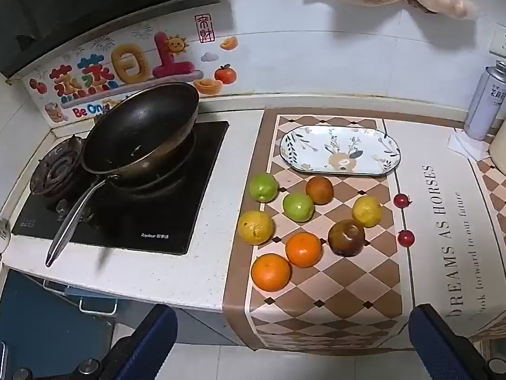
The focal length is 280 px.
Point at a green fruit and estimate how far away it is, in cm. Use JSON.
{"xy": [298, 206], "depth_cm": 52.1}
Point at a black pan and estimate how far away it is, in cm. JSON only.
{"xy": [134, 141], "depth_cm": 62.9}
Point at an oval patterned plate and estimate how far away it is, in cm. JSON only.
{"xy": [321, 147], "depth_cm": 65.1}
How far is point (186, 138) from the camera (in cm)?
57.9
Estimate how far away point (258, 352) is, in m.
1.125
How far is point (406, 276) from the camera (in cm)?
47.5
